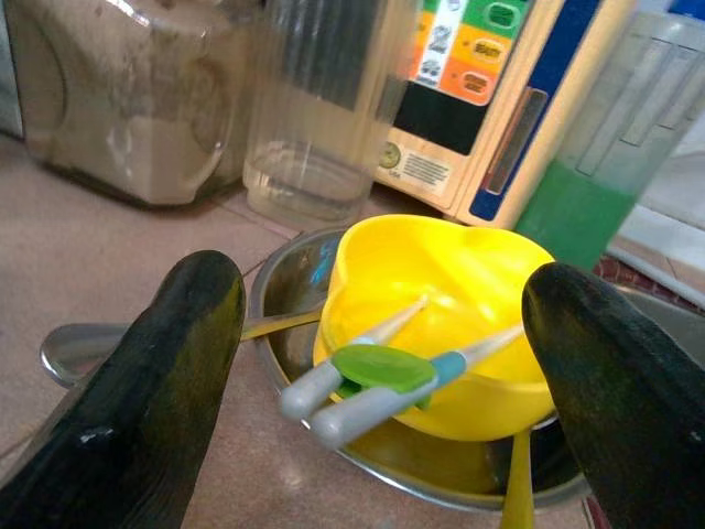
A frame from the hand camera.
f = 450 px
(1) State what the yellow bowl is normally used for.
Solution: It is normally used for holding or serving food.
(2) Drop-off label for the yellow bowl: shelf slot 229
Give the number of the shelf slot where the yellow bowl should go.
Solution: The yellow bowl should go in shelf slot 229.
(3) I'd like the distance from the camera to the surface at <229, 351>. In cm, please. Roughly is fine. Return JSON.
Solution: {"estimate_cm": 9}
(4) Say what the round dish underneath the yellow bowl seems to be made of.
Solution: Shiny metal
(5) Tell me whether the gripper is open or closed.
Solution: Open
(6) Which is nearer to us in this shot, the yellow bowl at <440, 320> or the surface at <357, 184>? Return JSON.
Solution: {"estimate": "yellow bowl at <440, 320>"}
